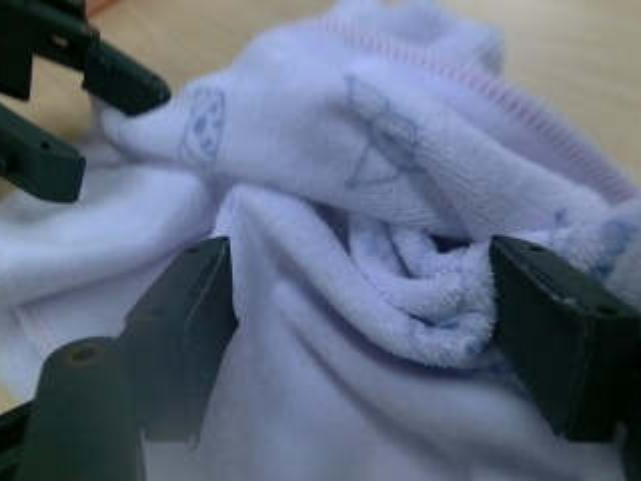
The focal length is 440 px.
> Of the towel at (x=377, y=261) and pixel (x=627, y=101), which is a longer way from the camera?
Pixel (x=627, y=101).
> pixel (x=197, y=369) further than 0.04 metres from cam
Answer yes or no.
Yes.
